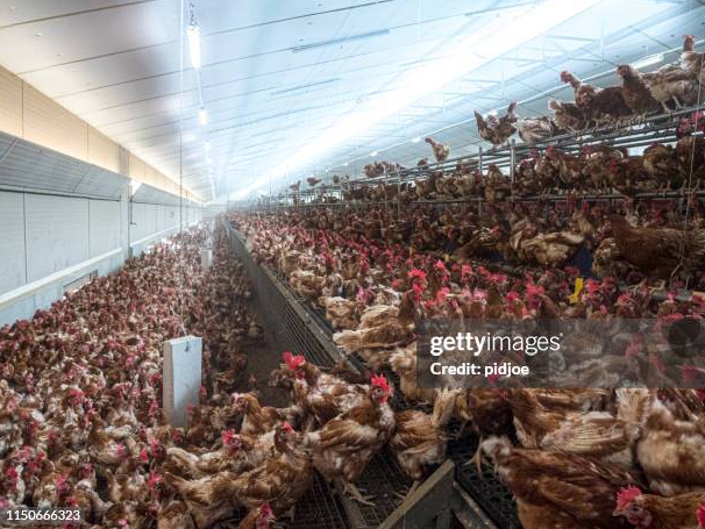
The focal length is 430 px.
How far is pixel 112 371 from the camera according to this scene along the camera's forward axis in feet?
14.7

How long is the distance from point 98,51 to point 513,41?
5486 mm

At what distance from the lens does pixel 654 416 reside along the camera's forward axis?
119 cm

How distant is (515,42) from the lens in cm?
647

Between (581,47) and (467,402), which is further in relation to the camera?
(581,47)

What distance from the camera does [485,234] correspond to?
3.74 metres

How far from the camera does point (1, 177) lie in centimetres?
527

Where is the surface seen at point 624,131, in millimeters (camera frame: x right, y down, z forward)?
(1754, -856, 2801)

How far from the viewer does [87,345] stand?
16.5ft

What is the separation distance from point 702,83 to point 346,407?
2607mm

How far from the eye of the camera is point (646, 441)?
3.87ft

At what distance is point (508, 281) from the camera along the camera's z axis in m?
3.21

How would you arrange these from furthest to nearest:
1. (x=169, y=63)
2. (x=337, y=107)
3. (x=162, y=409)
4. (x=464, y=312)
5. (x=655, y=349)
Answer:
1. (x=337, y=107)
2. (x=169, y=63)
3. (x=162, y=409)
4. (x=464, y=312)
5. (x=655, y=349)

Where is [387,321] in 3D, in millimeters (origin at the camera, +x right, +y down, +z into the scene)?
(203, 326, 2481)

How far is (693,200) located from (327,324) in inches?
98.6

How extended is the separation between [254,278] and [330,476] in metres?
7.73

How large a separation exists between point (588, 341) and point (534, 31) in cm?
584

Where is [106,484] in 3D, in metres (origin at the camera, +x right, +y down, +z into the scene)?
(-1.86, 1.66, 3.28)

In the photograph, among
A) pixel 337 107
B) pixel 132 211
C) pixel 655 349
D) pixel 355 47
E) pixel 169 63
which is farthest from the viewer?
pixel 132 211

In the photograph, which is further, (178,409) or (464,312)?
(178,409)

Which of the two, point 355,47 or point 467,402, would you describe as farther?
point 355,47

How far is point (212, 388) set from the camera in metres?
4.59

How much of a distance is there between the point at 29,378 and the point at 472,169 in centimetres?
519
